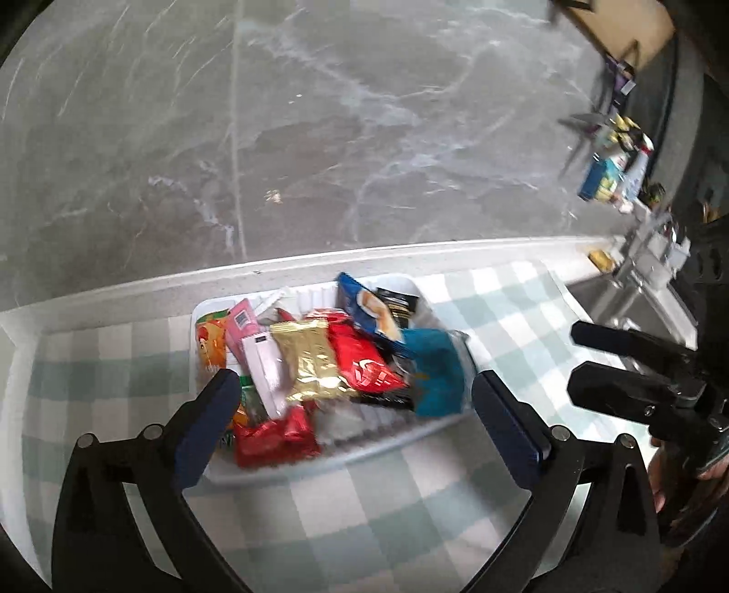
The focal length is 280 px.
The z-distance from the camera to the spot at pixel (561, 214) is 18in.
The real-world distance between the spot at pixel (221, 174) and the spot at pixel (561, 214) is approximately 23in.
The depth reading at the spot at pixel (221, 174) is 9in.
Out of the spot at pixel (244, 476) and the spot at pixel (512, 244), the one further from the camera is the spot at pixel (512, 244).
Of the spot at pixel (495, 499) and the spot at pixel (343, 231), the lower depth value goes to the spot at pixel (495, 499).
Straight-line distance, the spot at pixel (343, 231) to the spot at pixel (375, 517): 12in.
